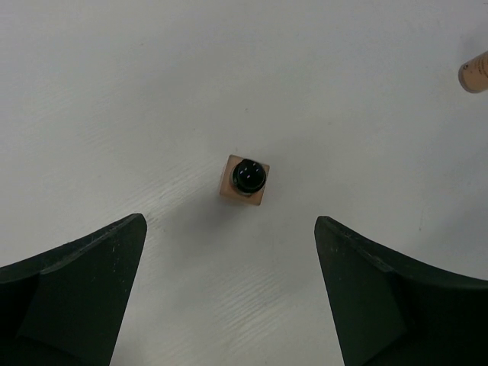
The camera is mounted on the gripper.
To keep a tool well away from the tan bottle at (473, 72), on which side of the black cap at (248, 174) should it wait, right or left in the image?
Left

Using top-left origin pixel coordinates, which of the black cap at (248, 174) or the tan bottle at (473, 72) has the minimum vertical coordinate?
The tan bottle

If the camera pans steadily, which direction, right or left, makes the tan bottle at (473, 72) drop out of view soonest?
Left

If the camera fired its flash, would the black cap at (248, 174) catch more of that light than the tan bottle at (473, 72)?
Yes

